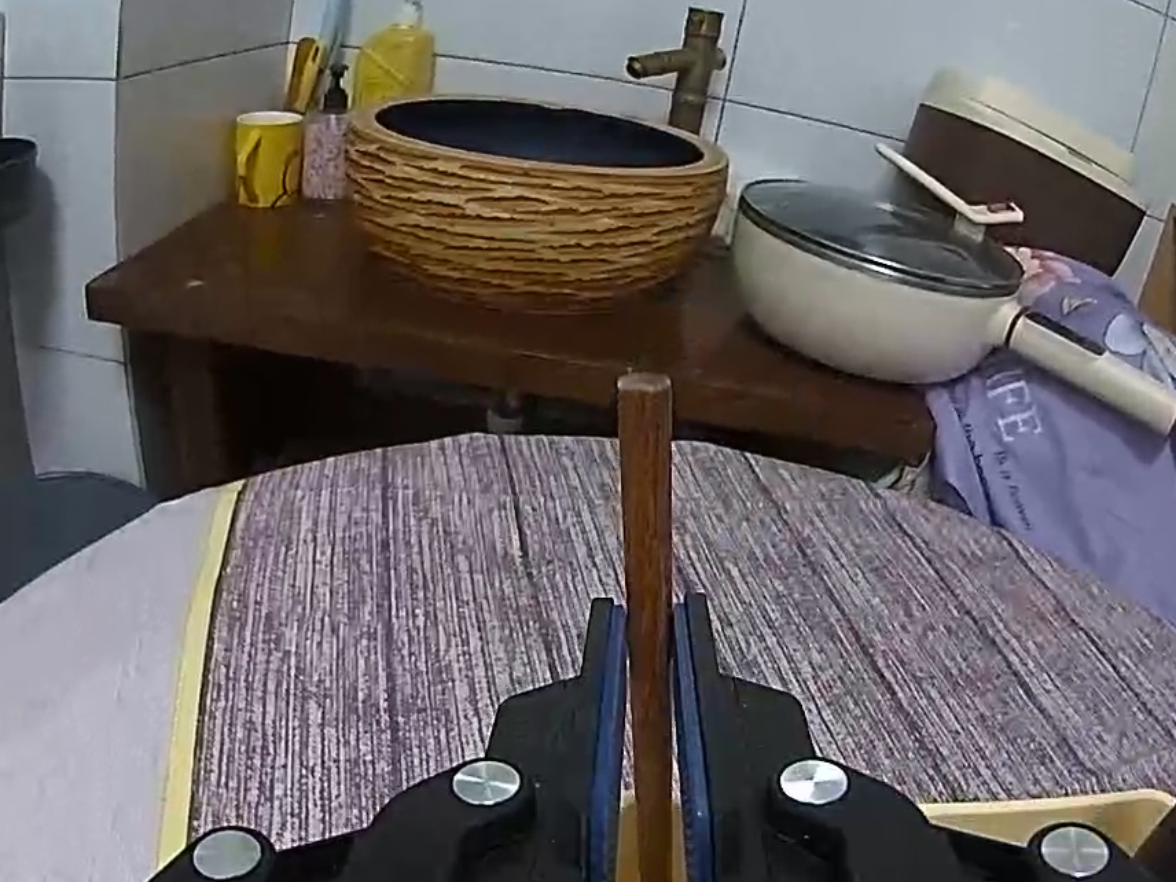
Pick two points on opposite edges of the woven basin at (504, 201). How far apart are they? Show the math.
Physical size ~ 33.1 cm
Edges: (351, 184), (710, 226)
Apparent size = sqrt((710 - 351)**2 + (226 - 184)**2) = 361 px
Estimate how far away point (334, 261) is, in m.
0.787
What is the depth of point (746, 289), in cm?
76.2
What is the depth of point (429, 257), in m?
0.709
